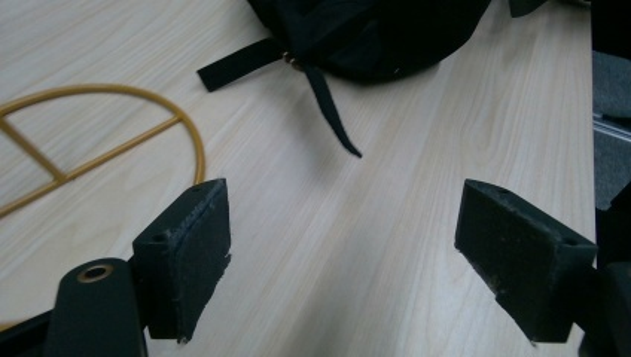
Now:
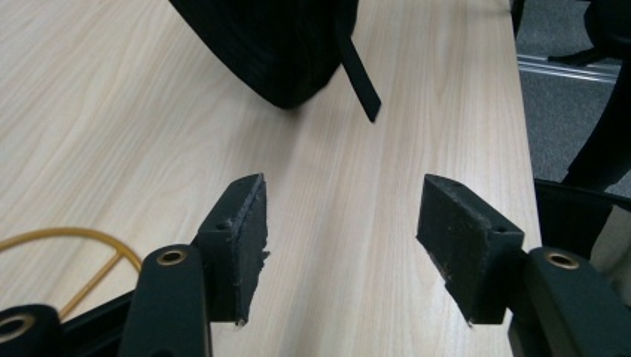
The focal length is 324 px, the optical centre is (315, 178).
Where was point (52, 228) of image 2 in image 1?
[122, 86]
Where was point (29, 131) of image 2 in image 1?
[118, 14]
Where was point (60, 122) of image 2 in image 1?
[146, 13]
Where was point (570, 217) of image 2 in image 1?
[613, 237]
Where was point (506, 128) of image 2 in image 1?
[572, 103]
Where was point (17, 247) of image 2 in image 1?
[88, 95]
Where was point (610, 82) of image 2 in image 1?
out of view
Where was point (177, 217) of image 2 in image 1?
[236, 104]
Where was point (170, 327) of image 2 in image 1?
on the gripper
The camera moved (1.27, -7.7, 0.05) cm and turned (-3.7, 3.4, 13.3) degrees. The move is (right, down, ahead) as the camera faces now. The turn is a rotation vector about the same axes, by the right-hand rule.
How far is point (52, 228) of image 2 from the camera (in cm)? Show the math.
Match in image 1: (122, 86)
Lens distortion: small
Corrected for the turn = (122, 86) rotated by (3.7, -3.4, -13.3) degrees = (72, 111)
Disparity in y = 111 - 228 = -117 px
Pixels from centre = 111 - 178 = -67 px
Depth = (focal length * move down - pixels from centre * move ahead) / disparity = (324 * (-7.7) - (-67) * 0.05) / (-117) = (-2494.8 - (-3.35)) / (-117) = -2491.45 / (-117) = 21.3 cm
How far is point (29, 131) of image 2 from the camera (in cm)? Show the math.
Match in image 1: (118, 14)
Lens distortion: small
Corrected for the turn = (118, 14) rotated by (3.7, -3.4, -13.3) degrees = (46, 36)
Disparity in y = 36 - 131 = -95 px
Pixels from centre = 36 - 178 = -142 px
Depth = (focal length * move down - pixels from centre * move ahead) / disparity = (324 * (-7.7) - (-142) * 0.05) / (-95) = (-2494.8 - (-7.1)) / (-95) = -2487.7 / (-95) = 26.2 cm
